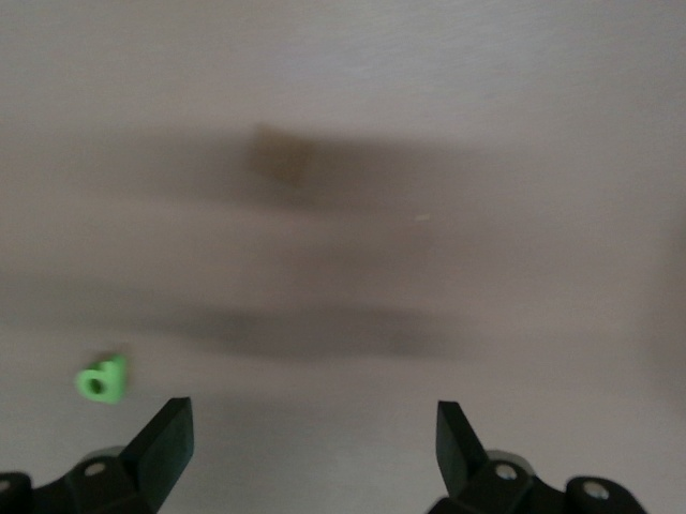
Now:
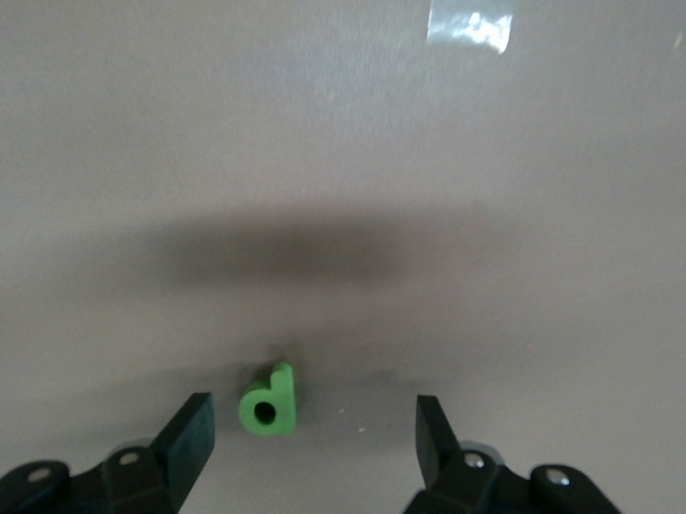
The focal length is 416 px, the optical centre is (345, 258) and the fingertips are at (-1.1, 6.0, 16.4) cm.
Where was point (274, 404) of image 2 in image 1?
[104, 381]
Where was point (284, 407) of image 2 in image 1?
[114, 384]
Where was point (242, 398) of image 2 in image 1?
[81, 373]
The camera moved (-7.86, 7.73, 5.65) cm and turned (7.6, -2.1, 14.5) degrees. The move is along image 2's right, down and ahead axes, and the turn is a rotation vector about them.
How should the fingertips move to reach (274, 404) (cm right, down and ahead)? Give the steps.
Same point in image 1: (104, 381)
Lens distortion: small
Without the rotation = (104, 381) rotated by (-7.6, 2.1, -14.5) degrees = (157, 498)
Disparity in x = 157 - 274 = -117 px
Pixels from centre = 157 - 345 = -188 px
Depth = (focal length * move right - pixels from centre * move ahead) / disparity = (416 * (-7.86) - (-188) * 5.65) / (-117) = (-3269.76 - (-1062.2)) / (-117) = -2207.56 / (-117) = 18.9 cm
Right of the camera = (x - centre x) * depth / focal length = (274 - 345) * 18.9 / 416 = -3.2 cm
Down from the camera = (y - centre y) * depth / focal length = (404 - 258) * 18.9 / 416 = 6.6 cm
From the fingertips = (right, down, depth) - fingertips = (-3.2, 6.6, 18.9) - (-1.1, 6.0, 16.4) = (-2.1, 0.6, 2.5) cm
Between the fingers? no
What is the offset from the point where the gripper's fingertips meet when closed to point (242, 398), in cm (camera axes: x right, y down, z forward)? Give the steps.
Same point in image 1: (81, 373)
Lens distortion: small
Without the rotation = (81, 373) rotated by (-7.6, 2.1, -14.5) degrees = (133, 496)
Disparity in x = 133 - 242 = -109 px
Pixels from centre = 133 - 345 = -212 px
Depth = (focal length * move right - pixels from centre * move ahead) / disparity = (416 * (-7.86) - (-212) * 5.65) / (-109) = (-3269.76 - (-1197.8)) / (-109) = -2071.96 / (-109) = 19.0 cm
Right of the camera = (x - centre x) * depth / focal length = (242 - 345) * 19.0 / 416 = -4.7 cm
Down from the camera = (y - centre y) * depth / focal length = (398 - 258) * 19.0 / 416 = 6.4 cm
From the fingertips = (right, down, depth) - fingertips = (-4.7, 6.4, 19.0) - (-1.1, 6.0, 16.4) = (-3.6, 0.4, 2.6) cm
Between the fingers? no
